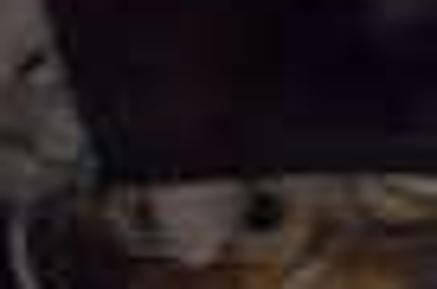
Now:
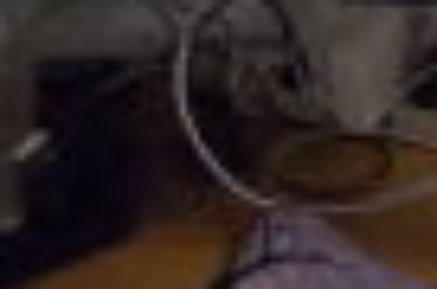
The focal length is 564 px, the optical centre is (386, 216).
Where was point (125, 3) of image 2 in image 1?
[20, 150]
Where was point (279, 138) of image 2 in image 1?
[139, 274]
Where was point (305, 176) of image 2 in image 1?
out of view
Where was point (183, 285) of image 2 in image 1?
out of view
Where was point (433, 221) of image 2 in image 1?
out of view
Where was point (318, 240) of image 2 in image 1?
out of view
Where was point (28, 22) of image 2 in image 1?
out of view
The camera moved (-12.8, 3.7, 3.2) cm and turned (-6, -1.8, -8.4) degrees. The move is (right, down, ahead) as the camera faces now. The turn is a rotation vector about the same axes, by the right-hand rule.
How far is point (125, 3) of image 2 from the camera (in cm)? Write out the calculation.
Same point in image 1: (20, 150)
Lens distortion: too large to triangulate
Depth ≈ 59.6 cm
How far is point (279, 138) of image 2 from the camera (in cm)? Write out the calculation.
Same point in image 1: (139, 274)
Lens distortion: too large to triangulate
Depth ≈ 50.6 cm
